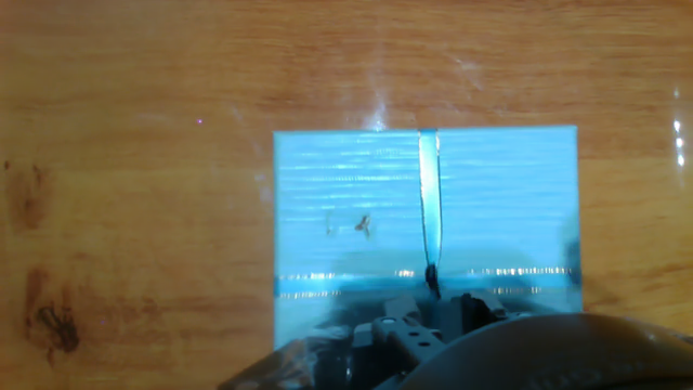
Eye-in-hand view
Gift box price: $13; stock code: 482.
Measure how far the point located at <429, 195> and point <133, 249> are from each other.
20.1 centimeters

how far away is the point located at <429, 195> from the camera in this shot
24.1 centimeters

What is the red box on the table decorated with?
The box is light blue rather than red, and it has shiny blue bands across it.

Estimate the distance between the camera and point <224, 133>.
32.3 centimeters

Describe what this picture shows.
A dark robotic gripper reaches over a light blue box with shiny bands, which sits on a brown wooden surface.

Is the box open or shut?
The box is shut.

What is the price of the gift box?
The gift box costs $13.

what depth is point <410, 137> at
24.1 centimeters

